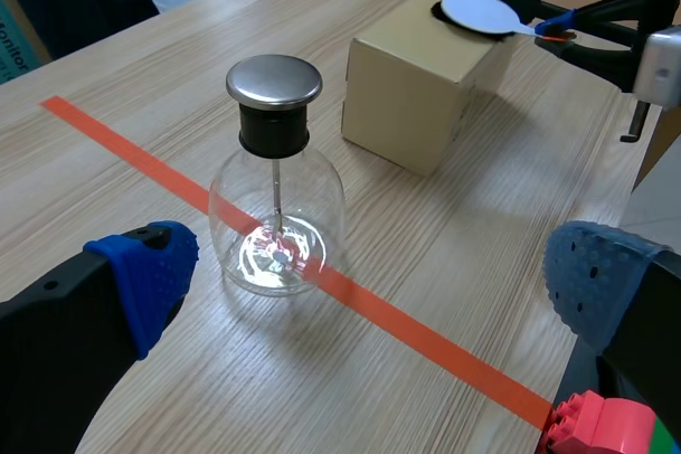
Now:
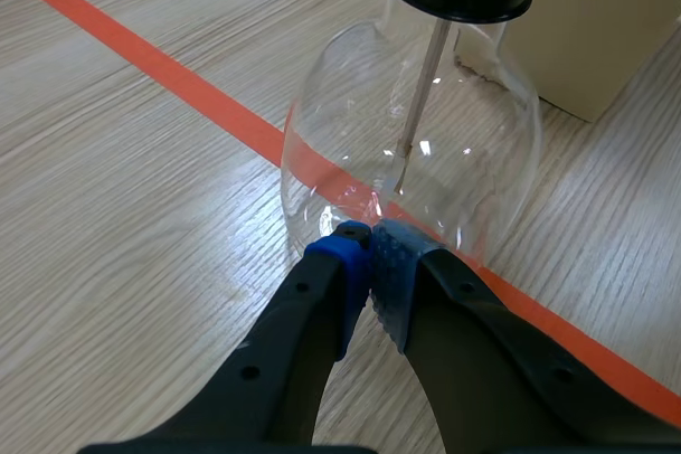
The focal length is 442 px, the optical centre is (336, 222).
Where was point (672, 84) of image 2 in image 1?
[487, 146]
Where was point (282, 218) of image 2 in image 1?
[219, 252]
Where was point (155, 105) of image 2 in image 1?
[139, 186]
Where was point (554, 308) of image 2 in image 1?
[381, 294]
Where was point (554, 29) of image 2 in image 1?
[389, 123]
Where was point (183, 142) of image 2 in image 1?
[158, 209]
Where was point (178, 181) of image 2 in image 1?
hidden
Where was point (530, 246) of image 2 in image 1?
[372, 259]
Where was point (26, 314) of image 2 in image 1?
hidden
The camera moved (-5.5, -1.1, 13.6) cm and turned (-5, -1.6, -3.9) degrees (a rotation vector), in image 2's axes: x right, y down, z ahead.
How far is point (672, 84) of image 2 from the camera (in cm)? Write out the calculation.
In image 1: (487, 146)
Lens distortion: small
With the camera's turn undone = (487, 146) rotated by (5, 1.6, 3.9) degrees = (510, 116)
Parallax in x = 510 − 672 = -162 px
Pixels from centre = 510 − 336 = 174 px
Depth = (focal length × move right − pixels from centre × move ahead) / parallax = (442 × (-5.5) − 174 × 13.6) / (-162) = (-2431 − 2366.4) / (-162) = -4797.4 / (-162) = 29.6 cm
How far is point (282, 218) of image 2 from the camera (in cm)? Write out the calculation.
In image 1: (219, 252)
Lens distortion: small
With the camera's turn undone = (219, 252) rotated by (5, 1.6, 3.9) degrees = (232, 206)
Parallax in x = 232 − 282 = -50 px
Pixels from centre = 232 − 336 = -104 px
Depth = (focal length × move right − pixels from centre × move ahead) / parallax = (442 × (-5.5) − (-104) × 13.6) / (-50) = (-2431 − (-1414.4)) / (-50) = -1016.6 / (-50) = 20.3 cm
